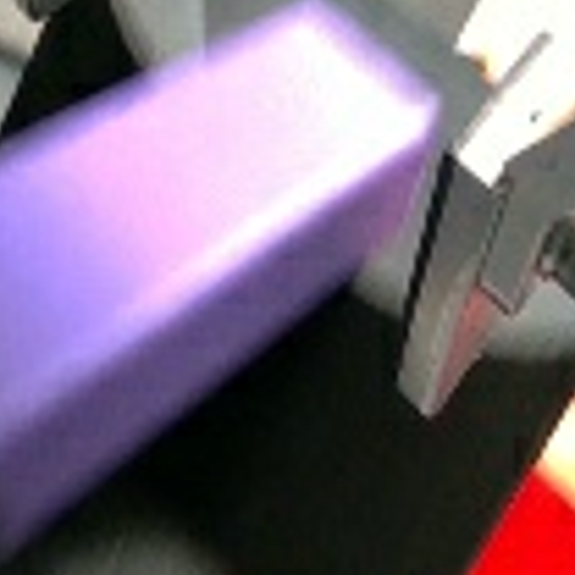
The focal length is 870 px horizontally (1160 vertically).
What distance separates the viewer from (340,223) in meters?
0.143

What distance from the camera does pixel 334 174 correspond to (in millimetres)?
139

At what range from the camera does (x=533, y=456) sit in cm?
14.7

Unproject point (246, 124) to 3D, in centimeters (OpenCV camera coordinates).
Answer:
(-0.7, -2.0, 14.0)

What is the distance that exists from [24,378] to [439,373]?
0.232ft

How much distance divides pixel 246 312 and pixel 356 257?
0.097 feet

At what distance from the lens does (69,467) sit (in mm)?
111

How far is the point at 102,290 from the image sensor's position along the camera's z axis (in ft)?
0.364

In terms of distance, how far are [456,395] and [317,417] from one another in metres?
0.025

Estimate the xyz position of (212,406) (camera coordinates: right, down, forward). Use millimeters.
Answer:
(-14, 17, 164)

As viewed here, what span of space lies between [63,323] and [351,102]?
65 mm

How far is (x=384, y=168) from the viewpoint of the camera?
14.7 centimetres

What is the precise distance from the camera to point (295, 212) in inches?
5.22

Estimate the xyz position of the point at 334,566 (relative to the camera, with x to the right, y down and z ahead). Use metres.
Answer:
(0.008, 0.037, 0.155)

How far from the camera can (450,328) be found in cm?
13.7

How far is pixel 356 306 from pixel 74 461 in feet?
0.202

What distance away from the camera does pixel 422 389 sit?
14.6cm
